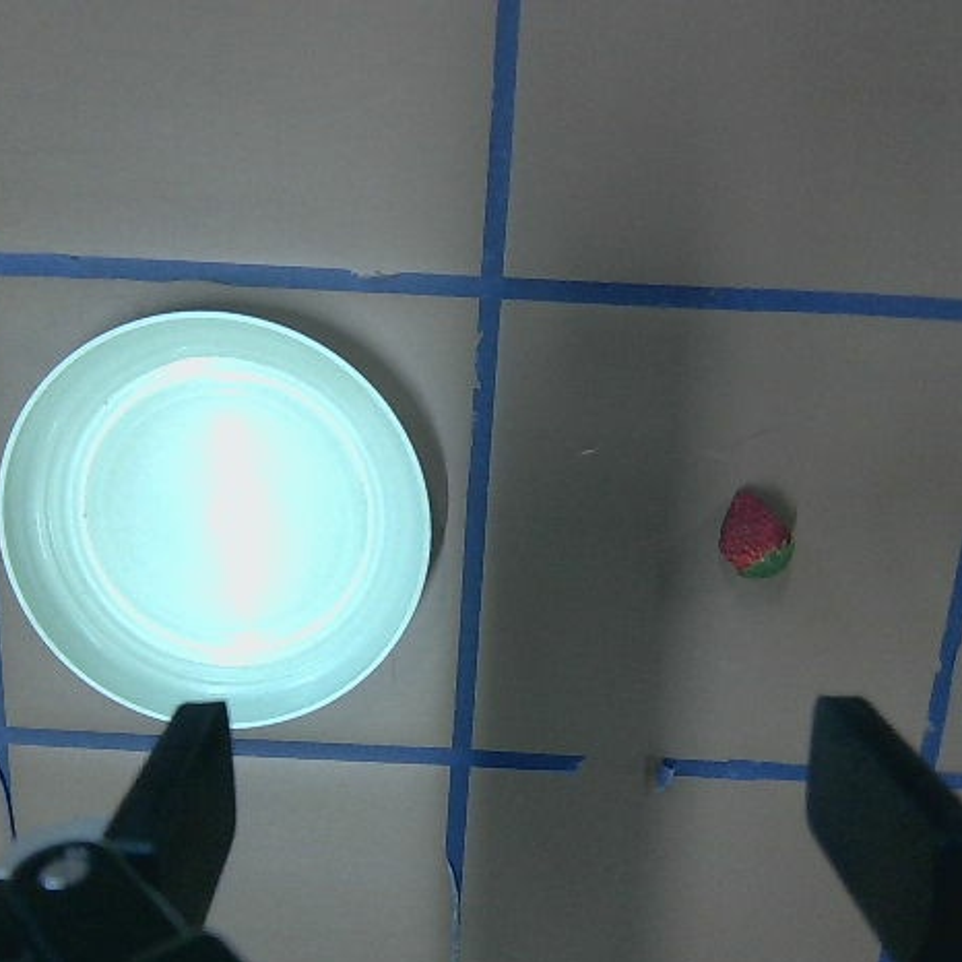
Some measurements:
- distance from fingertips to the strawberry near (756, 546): 30.6 cm
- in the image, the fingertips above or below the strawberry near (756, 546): below
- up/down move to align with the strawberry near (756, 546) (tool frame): 4.3 cm down
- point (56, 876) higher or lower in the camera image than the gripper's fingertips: lower
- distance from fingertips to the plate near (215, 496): 32.3 cm
